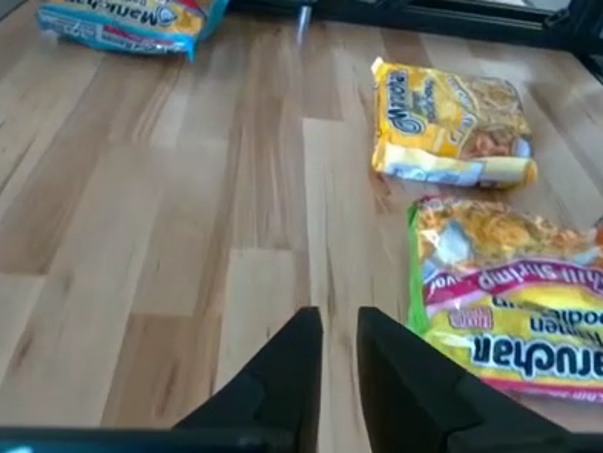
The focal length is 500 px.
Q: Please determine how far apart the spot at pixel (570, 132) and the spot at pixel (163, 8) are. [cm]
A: 35.7 cm.
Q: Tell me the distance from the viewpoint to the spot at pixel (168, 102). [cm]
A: 37.7 cm.
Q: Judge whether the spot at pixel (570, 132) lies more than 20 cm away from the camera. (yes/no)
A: Yes.
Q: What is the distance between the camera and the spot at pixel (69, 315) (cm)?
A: 22.9 cm.
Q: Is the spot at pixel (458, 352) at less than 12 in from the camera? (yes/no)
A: Yes.
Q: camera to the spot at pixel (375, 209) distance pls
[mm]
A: 316 mm.
